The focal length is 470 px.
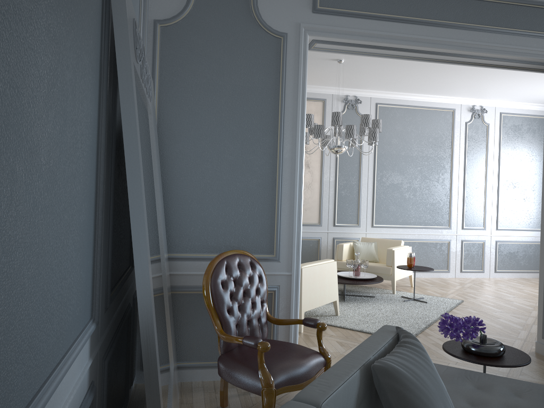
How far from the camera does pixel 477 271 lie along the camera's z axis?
7274 mm

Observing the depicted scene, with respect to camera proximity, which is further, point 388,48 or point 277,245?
point 388,48

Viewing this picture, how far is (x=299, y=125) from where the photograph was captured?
9.79 feet

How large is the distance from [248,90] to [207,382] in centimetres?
181

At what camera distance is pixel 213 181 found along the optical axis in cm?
290

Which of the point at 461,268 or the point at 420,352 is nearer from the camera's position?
the point at 420,352

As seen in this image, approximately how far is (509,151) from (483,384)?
20.4 feet

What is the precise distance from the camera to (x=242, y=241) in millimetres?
2931

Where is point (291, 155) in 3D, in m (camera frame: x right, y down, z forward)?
(0.13, -0.26, 2.99)

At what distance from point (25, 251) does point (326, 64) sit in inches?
206

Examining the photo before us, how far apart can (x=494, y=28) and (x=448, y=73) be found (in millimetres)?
2700

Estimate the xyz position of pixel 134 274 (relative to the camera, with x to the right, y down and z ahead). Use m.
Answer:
(-0.75, 0.43, 2.57)

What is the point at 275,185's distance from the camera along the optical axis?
117 inches

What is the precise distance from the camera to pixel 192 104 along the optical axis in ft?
9.42

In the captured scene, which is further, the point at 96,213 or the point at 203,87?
the point at 203,87

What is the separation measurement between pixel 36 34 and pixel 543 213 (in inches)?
152

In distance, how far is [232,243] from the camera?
2.92m

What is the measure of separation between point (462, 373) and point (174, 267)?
65.6 inches

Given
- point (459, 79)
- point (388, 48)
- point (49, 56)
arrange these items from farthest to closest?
1. point (459, 79)
2. point (388, 48)
3. point (49, 56)

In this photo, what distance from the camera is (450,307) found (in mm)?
5102

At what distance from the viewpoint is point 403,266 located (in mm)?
5459

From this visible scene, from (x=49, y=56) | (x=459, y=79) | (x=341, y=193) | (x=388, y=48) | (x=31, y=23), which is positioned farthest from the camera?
(x=341, y=193)

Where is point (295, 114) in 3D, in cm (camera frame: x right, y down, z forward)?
(15, -52, 299)
